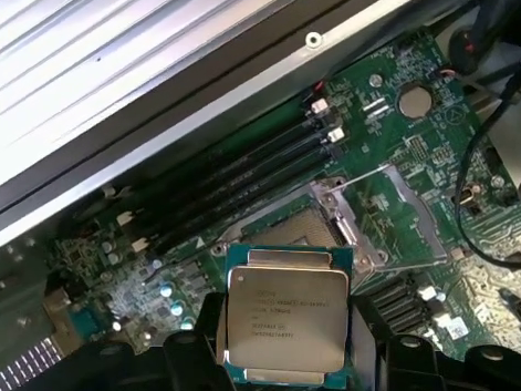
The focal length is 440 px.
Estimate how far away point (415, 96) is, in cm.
27.3
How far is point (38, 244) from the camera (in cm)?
26.9
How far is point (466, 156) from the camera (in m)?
0.251
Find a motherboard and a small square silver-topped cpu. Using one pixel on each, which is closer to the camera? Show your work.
Motherboard: at (350, 163), depth ≈ 28.6 cm
Small square silver-topped cpu: at (289, 312), depth ≈ 13.7 cm
Comparison: 13.7 < 28.6
Closer: small square silver-topped cpu
